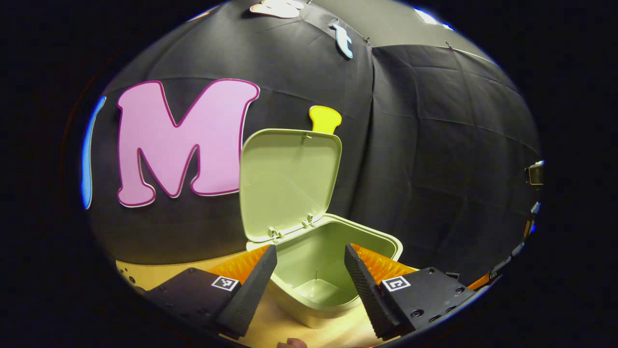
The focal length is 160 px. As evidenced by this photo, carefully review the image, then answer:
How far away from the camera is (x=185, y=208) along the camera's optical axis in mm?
267

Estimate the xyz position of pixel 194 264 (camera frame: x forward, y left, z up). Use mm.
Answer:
(288, 341, -286)

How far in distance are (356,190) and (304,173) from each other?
56.5 centimetres

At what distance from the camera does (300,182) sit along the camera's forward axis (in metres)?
0.247

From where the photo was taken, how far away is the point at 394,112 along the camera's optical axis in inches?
25.69

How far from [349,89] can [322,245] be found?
0.635 metres

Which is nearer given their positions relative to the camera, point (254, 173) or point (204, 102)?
point (254, 173)

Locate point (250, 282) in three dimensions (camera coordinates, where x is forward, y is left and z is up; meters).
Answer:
(0.071, 0.038, -0.074)

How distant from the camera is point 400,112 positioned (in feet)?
2.094

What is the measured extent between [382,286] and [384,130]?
78.0 cm

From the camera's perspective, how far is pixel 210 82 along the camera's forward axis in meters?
0.216

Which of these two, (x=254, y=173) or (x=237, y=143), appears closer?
(x=254, y=173)

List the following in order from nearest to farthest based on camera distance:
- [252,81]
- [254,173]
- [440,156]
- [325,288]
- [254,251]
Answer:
[254,251] → [254,173] → [252,81] → [325,288] → [440,156]

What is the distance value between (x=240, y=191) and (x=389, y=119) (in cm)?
78.1

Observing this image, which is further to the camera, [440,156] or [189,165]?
[440,156]

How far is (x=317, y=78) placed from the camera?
1.322 ft

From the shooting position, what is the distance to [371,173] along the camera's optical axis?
28.35 inches

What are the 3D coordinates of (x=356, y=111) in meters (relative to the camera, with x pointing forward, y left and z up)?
(0.580, -0.194, 0.322)

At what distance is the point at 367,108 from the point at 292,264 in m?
0.756

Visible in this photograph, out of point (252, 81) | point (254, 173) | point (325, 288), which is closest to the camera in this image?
point (254, 173)

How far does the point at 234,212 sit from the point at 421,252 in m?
0.884

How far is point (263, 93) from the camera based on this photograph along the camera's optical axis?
31.6 centimetres

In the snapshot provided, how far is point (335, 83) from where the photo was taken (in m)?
0.459
